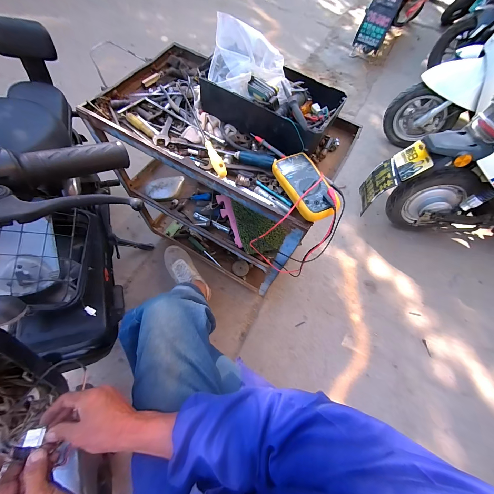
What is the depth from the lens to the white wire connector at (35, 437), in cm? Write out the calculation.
Opposite edges: (21, 446), (45, 428)
Physical span across the line of sight ~ 4.7 cm
Apparent span = sqrt((45 - 21)**2 + (446 - 428)**2) = 30 px
Focal length ~ 230 px
Depth = focal length * physical span / apparent span = 230 * 4.7 / 30 = 36.0 cm
